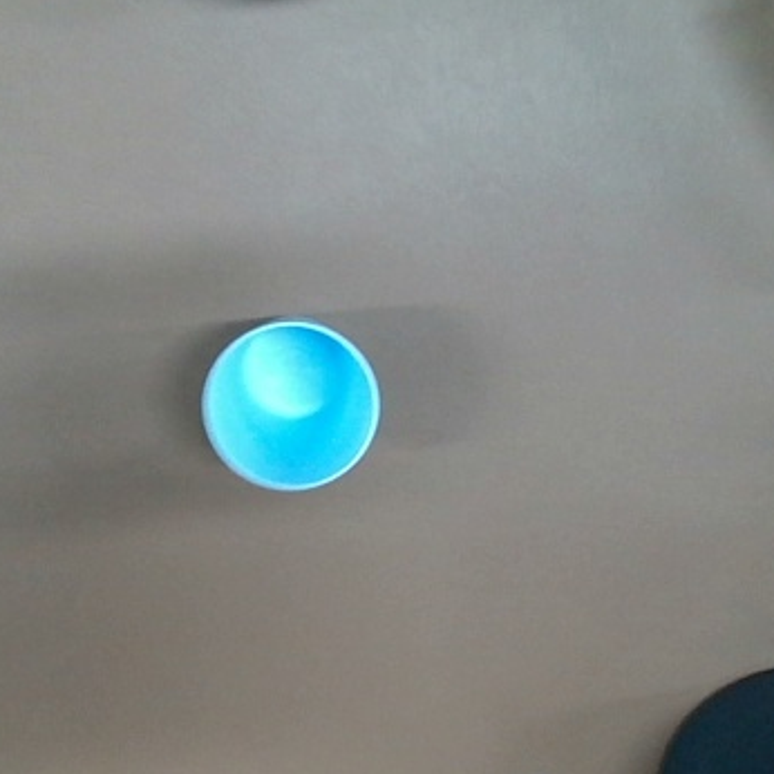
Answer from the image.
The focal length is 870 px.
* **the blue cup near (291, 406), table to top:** 1.9 inches.
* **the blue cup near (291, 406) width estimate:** 3.5 inches.
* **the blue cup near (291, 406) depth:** 18.2 inches.
